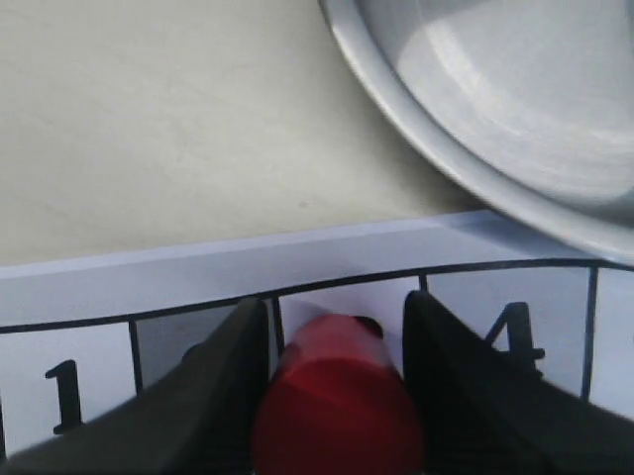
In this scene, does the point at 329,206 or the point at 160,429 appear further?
the point at 329,206

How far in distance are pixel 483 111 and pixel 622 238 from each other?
59 millimetres

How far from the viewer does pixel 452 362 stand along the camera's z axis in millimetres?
82

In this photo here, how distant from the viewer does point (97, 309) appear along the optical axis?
15.6 cm

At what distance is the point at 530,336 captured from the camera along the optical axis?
0.479 feet

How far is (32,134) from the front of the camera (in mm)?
159

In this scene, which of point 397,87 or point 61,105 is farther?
point 61,105

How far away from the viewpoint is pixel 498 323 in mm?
147

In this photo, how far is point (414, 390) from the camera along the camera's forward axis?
0.11m

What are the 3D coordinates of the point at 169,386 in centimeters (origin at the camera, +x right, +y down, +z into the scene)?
(-2.3, 2.6, 7.7)

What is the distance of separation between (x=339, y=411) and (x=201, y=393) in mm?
32

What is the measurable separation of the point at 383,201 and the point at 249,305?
0.06m

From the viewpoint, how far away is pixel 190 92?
0.16m

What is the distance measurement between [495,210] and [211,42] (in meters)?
0.10

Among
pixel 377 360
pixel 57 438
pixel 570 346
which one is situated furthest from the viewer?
pixel 570 346

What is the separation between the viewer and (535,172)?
0.14 metres

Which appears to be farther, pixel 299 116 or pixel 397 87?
pixel 299 116

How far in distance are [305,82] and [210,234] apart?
5.6cm

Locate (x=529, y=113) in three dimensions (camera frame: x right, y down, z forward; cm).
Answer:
(6.4, -3.1, 14.7)

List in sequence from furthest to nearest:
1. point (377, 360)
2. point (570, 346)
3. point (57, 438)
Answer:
1. point (570, 346)
2. point (377, 360)
3. point (57, 438)

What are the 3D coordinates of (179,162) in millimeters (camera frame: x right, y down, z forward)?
(-43, -18, 156)

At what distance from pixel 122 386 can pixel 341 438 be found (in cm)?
9.0

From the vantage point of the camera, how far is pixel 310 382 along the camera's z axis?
0.10 m
